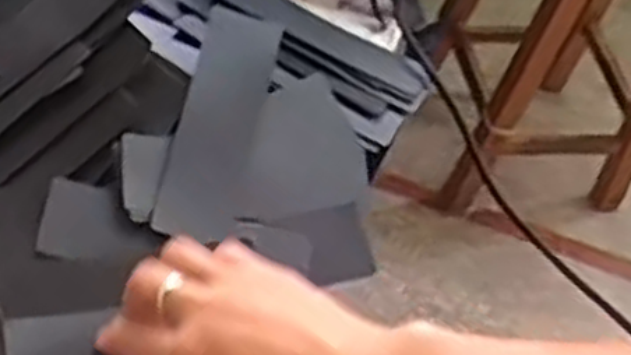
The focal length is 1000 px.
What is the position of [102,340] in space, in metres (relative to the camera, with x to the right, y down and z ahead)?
(-0.107, 0.082, 0.498)

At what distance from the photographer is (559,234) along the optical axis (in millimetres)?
1655

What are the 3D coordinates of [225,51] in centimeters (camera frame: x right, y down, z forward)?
(-5.6, -7.8, 61.5)

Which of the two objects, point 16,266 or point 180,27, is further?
point 180,27

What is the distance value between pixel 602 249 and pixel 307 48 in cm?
112.1

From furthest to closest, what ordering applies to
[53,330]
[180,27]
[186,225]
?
[180,27] > [186,225] > [53,330]

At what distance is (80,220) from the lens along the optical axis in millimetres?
535

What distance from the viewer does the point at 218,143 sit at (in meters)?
0.581

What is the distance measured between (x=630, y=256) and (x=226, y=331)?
1349mm

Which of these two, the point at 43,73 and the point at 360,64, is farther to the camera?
the point at 360,64

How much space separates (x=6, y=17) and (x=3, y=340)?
20.2 centimetres

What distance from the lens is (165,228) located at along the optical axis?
0.550 m

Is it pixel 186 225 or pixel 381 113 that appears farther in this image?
pixel 381 113

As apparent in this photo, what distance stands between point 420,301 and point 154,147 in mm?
1025

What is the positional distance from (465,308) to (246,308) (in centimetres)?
115.9

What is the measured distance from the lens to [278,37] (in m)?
0.653

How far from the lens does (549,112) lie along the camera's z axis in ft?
6.097

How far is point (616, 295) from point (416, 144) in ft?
1.230

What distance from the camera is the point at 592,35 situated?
1.626m

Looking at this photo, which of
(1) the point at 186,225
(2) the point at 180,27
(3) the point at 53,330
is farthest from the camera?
(2) the point at 180,27

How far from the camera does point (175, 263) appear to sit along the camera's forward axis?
479 mm

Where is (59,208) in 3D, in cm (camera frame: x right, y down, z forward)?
(-13.9, 1.7, 53.5)

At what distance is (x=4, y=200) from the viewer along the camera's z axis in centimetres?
53.3
